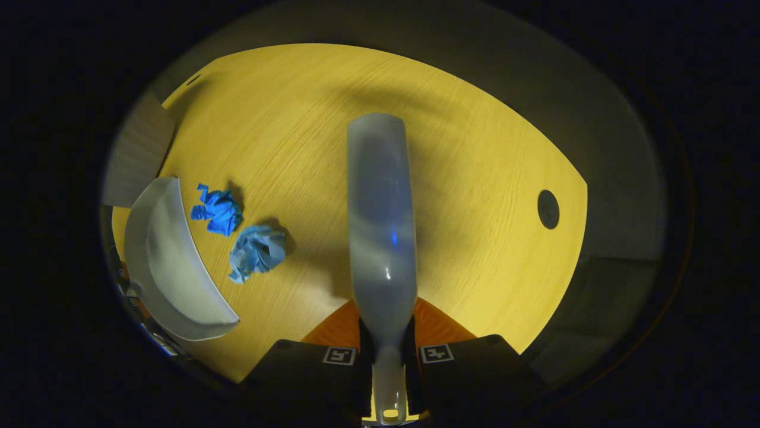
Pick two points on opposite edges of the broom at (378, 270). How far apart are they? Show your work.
Physical size ≈ 3.5 cm
Endpoints: (351, 272), (416, 268)
Size in pixels = √((416 - 351)² + (272 - 268)²) = 65 px
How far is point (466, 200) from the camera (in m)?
0.178
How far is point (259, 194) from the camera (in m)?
0.165
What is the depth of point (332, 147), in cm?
17.3
